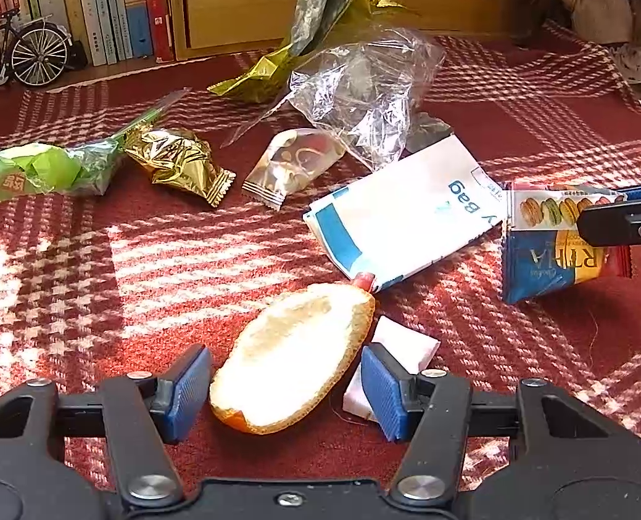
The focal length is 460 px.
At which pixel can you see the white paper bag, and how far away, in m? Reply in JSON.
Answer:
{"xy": [397, 224], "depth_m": 0.236}

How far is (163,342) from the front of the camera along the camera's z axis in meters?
0.180

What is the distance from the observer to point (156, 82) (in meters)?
0.366

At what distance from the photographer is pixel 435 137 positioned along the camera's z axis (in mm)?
282

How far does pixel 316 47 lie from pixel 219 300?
17.8 cm

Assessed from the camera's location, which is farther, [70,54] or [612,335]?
[70,54]

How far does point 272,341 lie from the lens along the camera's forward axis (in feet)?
0.528

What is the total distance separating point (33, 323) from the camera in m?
0.177

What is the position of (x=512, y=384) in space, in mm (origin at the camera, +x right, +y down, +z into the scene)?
(82, 53, 179)

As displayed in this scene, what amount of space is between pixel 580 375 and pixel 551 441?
0.137 meters

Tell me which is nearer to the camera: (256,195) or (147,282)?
(147,282)

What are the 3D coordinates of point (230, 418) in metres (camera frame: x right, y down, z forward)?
(-0.029, 0.053, 0.145)

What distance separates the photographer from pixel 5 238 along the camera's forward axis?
0.703ft

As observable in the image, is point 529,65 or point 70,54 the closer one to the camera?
point 70,54

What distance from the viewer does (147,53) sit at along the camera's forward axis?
1.428ft

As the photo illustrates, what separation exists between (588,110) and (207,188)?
0.380m

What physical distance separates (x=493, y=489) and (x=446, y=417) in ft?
0.085

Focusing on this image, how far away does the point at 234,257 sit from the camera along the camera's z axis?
218 mm
